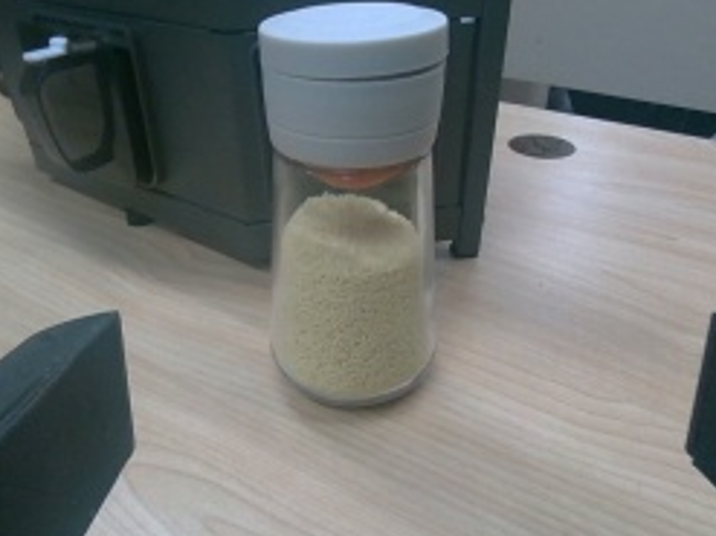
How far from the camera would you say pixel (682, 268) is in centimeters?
35.8
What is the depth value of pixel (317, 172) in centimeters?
21.3
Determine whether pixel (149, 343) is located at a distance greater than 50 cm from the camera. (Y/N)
N
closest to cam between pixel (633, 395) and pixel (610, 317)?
pixel (633, 395)
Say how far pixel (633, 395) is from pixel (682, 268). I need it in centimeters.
12.4
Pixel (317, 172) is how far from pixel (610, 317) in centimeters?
18.4
